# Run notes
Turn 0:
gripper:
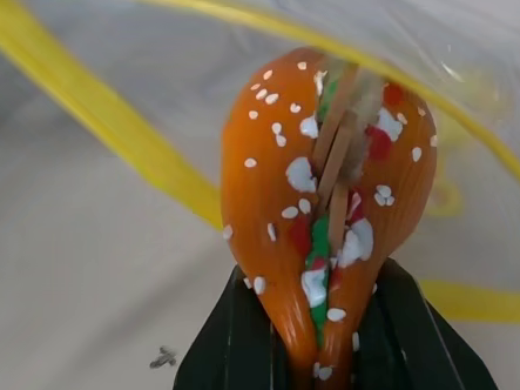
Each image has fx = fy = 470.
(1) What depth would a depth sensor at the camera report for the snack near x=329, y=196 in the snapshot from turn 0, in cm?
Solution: around 7.0 cm
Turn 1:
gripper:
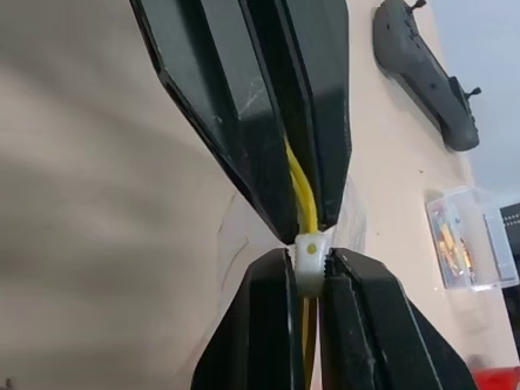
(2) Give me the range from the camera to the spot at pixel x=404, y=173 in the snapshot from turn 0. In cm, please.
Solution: around 7.4 cm
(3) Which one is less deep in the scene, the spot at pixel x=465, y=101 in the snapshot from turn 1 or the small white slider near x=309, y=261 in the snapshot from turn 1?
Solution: the small white slider near x=309, y=261 in the snapshot from turn 1
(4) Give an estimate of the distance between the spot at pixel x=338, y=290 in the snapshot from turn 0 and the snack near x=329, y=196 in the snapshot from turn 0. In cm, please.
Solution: around 1.4 cm
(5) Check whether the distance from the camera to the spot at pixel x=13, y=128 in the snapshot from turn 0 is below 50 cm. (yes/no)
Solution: yes
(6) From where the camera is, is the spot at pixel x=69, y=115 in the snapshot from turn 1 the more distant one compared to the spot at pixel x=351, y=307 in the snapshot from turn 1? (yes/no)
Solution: yes
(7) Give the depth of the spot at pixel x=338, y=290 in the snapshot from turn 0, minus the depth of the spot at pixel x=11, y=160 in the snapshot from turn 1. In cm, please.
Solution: -8.6 cm
